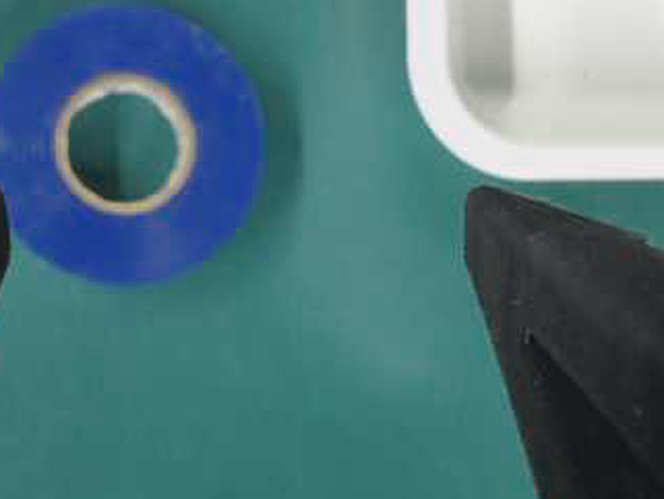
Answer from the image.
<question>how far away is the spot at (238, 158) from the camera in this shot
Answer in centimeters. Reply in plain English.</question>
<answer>The spot at (238, 158) lies at roughly 35.8cm from the camera.</answer>
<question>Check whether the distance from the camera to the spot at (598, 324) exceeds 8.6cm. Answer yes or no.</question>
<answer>Yes</answer>
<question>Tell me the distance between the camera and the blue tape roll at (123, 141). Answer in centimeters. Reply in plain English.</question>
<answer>The picture puts the blue tape roll at (123, 141) at a depth of 36.2cm.</answer>
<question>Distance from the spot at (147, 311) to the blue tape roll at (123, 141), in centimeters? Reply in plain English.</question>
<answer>As the crow flies, the blue tape roll at (123, 141) to the spot at (147, 311) is 4.7cm.</answer>
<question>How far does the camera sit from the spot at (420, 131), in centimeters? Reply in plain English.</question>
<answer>The spot at (420, 131) sits 38.1cm from the camera.</answer>
